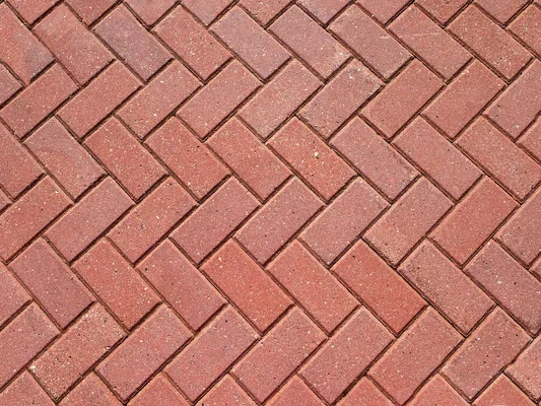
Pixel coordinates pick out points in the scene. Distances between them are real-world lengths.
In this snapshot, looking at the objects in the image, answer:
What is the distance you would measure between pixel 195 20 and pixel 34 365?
5.16 feet

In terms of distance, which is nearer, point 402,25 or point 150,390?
point 150,390

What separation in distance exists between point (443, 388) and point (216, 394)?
0.83 m

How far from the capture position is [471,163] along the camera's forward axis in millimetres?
2697

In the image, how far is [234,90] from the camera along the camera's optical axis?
278cm

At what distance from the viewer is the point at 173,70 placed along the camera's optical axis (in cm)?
281

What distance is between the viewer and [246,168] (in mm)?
2682

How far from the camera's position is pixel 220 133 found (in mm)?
2725

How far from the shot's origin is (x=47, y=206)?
263 centimetres

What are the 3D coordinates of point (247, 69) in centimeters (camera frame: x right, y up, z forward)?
(-10, 57, 281)

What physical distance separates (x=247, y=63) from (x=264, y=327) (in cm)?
112

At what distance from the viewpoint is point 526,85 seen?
9.19 ft

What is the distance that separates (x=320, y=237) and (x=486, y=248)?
0.65 metres

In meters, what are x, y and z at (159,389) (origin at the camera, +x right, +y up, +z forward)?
(-0.41, -0.69, 2.42)

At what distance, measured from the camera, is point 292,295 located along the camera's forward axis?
253 centimetres

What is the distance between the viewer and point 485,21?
114 inches

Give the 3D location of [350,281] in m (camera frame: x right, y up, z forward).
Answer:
(0.31, -0.30, 2.55)

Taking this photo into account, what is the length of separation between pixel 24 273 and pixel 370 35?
174cm

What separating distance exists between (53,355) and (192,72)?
1.28 metres
